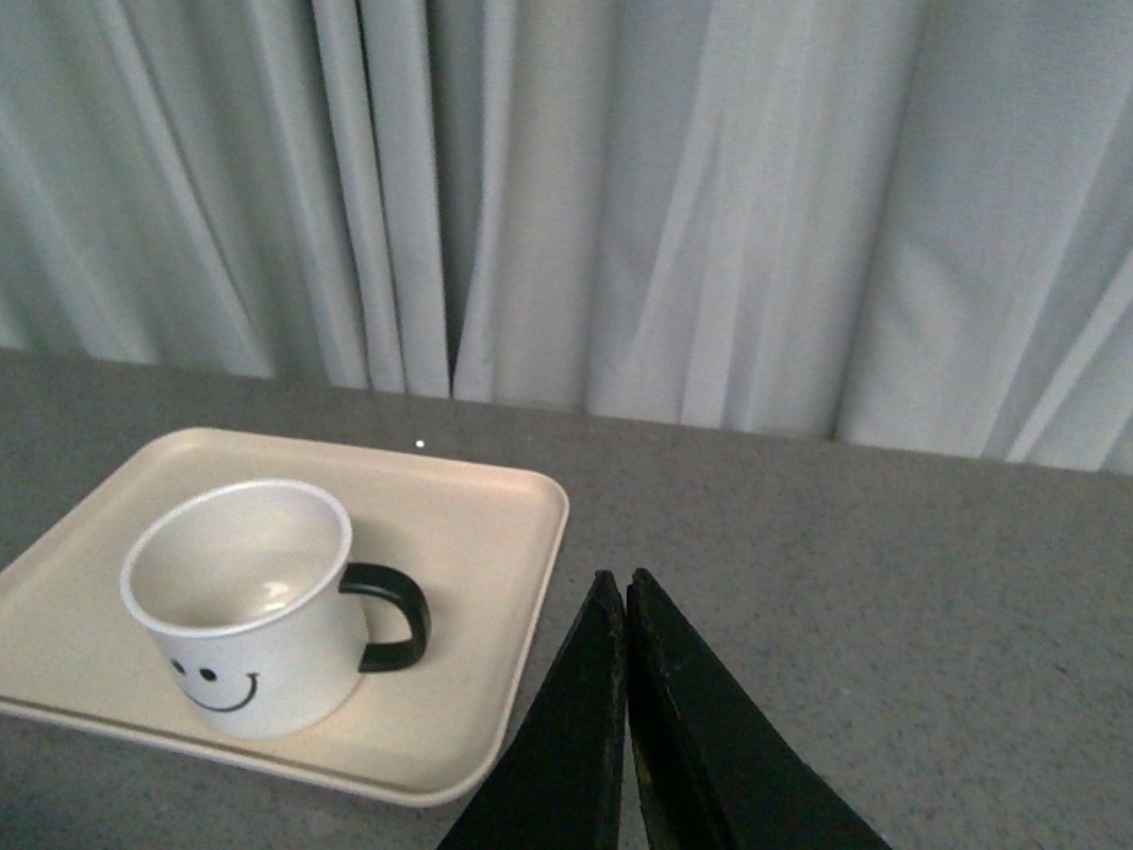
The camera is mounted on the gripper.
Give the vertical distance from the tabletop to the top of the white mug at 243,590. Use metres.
Approx. 0.090 m.
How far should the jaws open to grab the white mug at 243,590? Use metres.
Approx. 0.085 m.
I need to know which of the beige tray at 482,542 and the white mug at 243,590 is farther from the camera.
The beige tray.
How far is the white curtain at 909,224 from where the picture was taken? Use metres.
Approx. 0.412 m.
